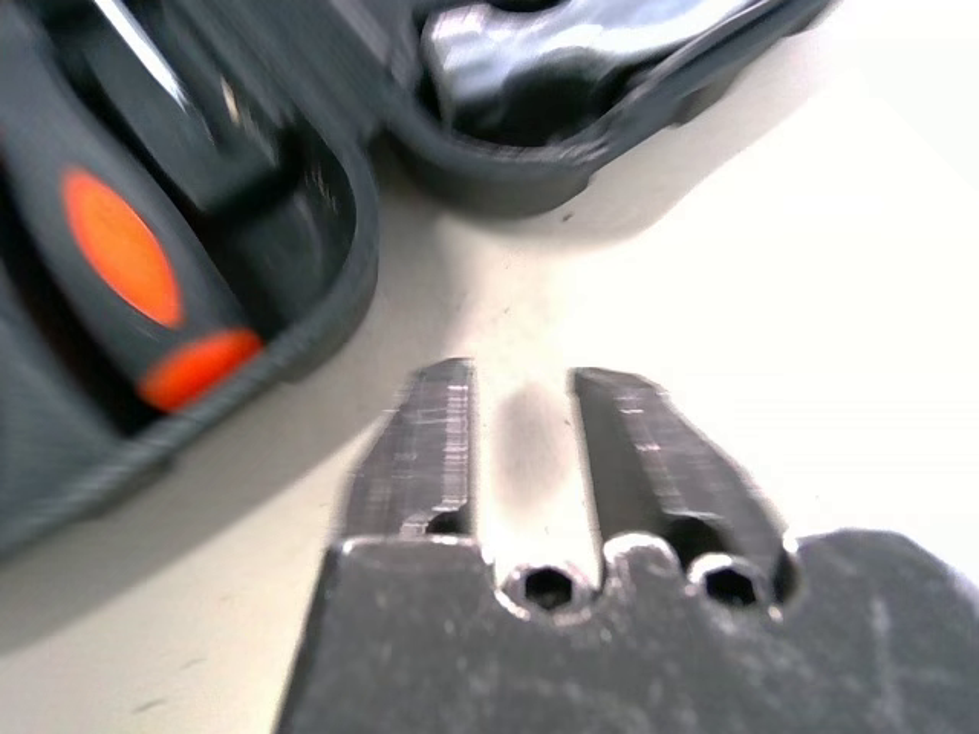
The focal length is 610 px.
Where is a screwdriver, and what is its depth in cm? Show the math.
Location: (133, 271)
Edge pixels: (35, 246), (143, 168)
Apparent size = sqrt((143 - 35)**2 + (246 - 168)**2) = 133 px
True size ~ 2.5 cm
Distance = focal length * true size / apparent size = 610 * 2.5 / 133 = 11.5 cm
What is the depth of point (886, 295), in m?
0.151
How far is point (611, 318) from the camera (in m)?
0.151
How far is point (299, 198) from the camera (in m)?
0.142
